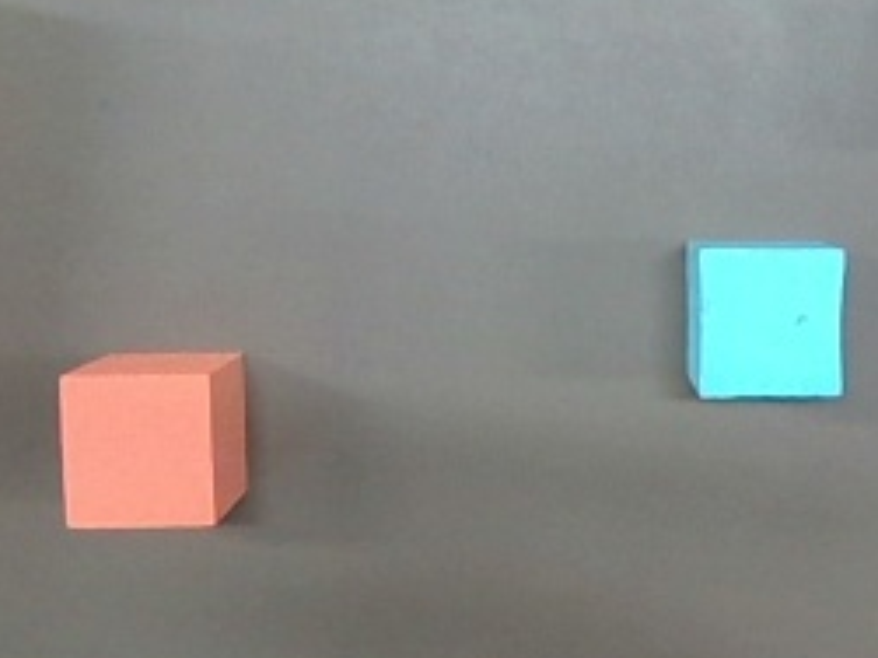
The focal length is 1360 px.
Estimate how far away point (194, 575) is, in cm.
60.7
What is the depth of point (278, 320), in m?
0.594
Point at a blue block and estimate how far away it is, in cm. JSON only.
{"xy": [760, 299], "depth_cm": 53.9}
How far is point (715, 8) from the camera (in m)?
0.582
